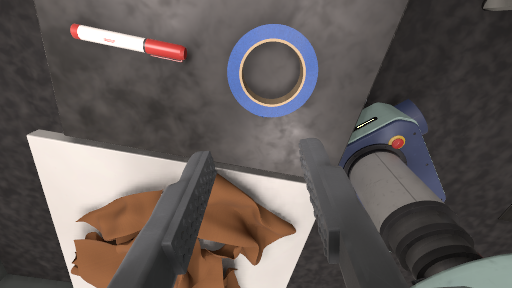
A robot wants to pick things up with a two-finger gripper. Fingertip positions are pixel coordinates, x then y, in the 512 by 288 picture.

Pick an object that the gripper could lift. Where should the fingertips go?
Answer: [[132, 24], [134, 58]]

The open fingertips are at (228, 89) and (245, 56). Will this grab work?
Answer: No

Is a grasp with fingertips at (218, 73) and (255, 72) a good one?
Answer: Yes

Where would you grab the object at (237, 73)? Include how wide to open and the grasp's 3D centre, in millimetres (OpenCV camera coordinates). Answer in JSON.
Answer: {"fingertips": [[222, 82], [253, 76]], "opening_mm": 42, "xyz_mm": [-24, -86, 306]}

